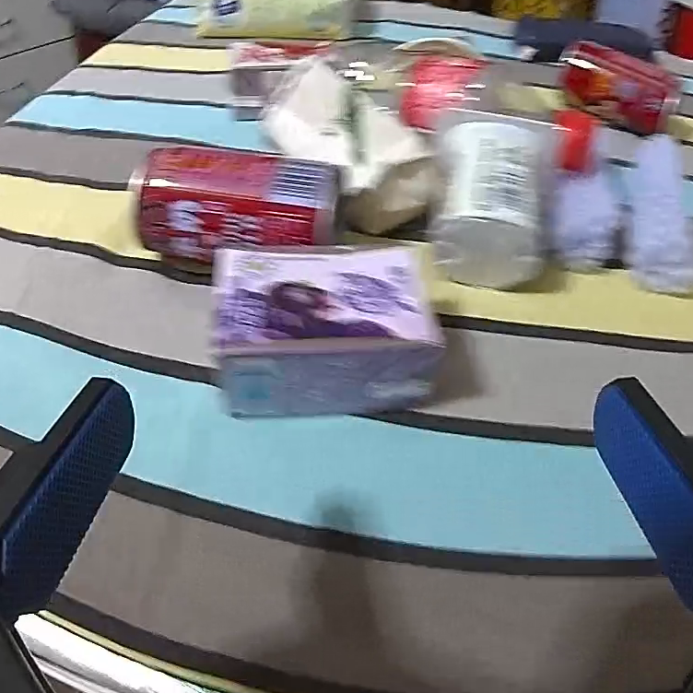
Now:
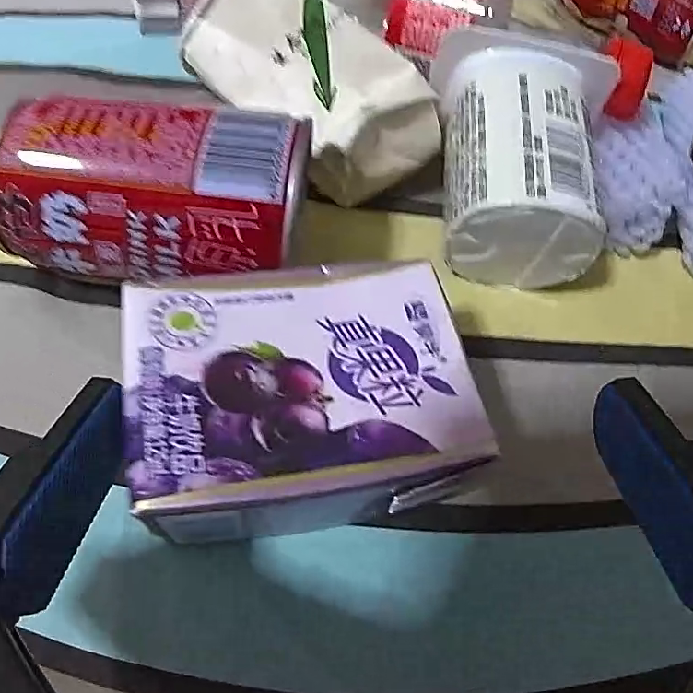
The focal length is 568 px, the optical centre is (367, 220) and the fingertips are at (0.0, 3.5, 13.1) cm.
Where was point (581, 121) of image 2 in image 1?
[530, 167]
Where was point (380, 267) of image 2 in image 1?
[379, 247]
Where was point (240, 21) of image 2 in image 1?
[302, 108]
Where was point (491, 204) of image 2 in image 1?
[456, 216]
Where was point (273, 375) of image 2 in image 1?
[306, 294]
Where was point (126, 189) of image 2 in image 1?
[227, 198]
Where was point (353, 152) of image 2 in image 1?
[377, 194]
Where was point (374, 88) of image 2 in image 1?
[391, 150]
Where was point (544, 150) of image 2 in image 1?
[495, 184]
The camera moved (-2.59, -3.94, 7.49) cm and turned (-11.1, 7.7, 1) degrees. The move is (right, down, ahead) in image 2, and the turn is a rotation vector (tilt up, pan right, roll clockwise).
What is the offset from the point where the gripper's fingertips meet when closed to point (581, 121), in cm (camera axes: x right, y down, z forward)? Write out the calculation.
Match in image 1: (530, 167)
Lens distortion: large, but it has little effect on this depth
With the camera's turn undone = (530, 167) rotated by (11.1, -7.7, -1) degrees = (452, 53)
Disparity in x = 452 - 581 = -129 px
Pixels from centre = 452 - 367 = 85 px
Depth = (focal length · move right - pixels from centre · move ahead) / disparity = (568 · (-2.59) - 85 · 7.49) / (-129) = (-1471.12 - 636.65) / (-129) = -2107.77 / (-129) = 16.3 cm
Right of the camera ≈ 6.6 cm
Down from the camera ≈ -3.0 cm
Offset = (right, down, depth) - fingertips = (6.6, -3.0, 16.3) - (0.0, 3.5, 13.1) = (6.6, -6.5, 3.2) cm
Would the fingertips close on that exact spot? no
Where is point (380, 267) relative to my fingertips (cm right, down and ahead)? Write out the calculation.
Match in image 1: (379, 247)
Lens distortion: small
With the camera's turn undone = (379, 247) rotated by (11.1, -7.7, -1) degrees = (301, 136)
Disparity in y = 136 - 267 = -131 px
Pixels from centre = 136 - 220 = -84 px
Depth = (focal length · move down - pixels from centre · move ahead) / disparity = (568 · (-3.94) - (-84) · 7.49) / (-131) = (-2237.92 - (-629.16)) / (-131) = -1608.76 / (-131) = 12.3 cm
Right of the camera = (x - centre x) · depth / focal length = (380 - 367) · 12.3 / 568 = 0.3 cm
Down from the camera = (y - centre y) · depth / focal length = (267 - 220) · 12.3 / 568 = 1.0 cm
Offset = (right, down, depth) - fingertips = (0.3, 1.0, 12.3) - (0.0, 3.5, 13.1) = (0.3, -2.5, -0.8) cm
Would the fingertips close on that exact spot? no
